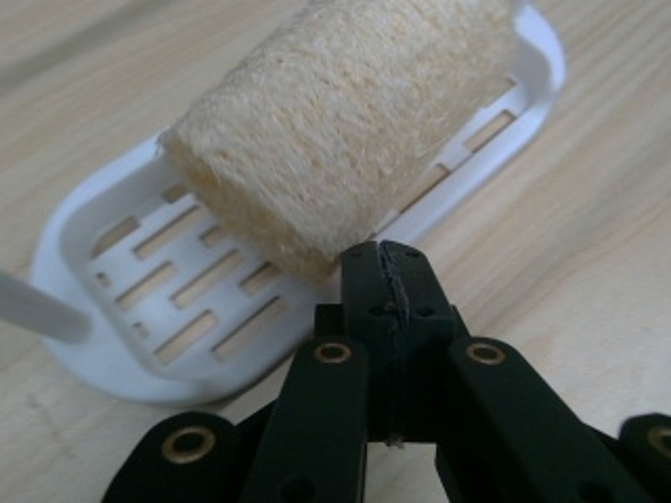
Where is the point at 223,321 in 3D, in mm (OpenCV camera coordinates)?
(-29, 18, 120)

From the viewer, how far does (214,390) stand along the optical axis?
0.357 feet

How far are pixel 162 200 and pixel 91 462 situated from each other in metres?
0.069

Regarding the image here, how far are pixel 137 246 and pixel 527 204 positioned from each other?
0.375 ft

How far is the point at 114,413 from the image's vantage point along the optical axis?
0.366ft

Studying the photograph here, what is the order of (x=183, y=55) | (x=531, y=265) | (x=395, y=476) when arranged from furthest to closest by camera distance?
(x=183, y=55)
(x=531, y=265)
(x=395, y=476)

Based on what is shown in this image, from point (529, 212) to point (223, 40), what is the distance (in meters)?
0.117

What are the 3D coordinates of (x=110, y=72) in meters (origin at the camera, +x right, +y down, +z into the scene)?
(-0.074, -0.059, 0.150)

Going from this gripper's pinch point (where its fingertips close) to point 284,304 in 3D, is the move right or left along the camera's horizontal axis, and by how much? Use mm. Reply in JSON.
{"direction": "left", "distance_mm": 24}

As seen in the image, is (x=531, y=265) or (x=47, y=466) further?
(x=531, y=265)

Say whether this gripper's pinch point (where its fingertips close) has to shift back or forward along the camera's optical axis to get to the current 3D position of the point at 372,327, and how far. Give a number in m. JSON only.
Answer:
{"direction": "back", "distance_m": 0.039}

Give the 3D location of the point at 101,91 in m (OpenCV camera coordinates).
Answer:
(-0.075, -0.052, 0.147)

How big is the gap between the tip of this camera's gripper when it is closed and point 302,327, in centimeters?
2.3

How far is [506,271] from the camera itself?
0.129 m

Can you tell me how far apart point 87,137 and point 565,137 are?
5.98 inches

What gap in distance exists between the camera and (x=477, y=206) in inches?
5.37

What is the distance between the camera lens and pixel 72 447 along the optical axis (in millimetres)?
108

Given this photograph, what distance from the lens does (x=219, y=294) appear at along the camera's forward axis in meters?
0.122

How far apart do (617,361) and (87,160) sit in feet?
0.533

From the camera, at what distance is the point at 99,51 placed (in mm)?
153

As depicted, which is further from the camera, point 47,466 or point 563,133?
point 563,133

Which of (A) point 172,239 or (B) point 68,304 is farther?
(A) point 172,239

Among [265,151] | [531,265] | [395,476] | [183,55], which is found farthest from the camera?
[183,55]

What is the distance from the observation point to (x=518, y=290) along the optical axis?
0.127m

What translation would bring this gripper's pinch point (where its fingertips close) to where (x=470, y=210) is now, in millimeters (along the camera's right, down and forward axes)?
(30, -20, 22)

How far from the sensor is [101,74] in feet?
0.490

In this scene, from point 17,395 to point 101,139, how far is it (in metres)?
0.076
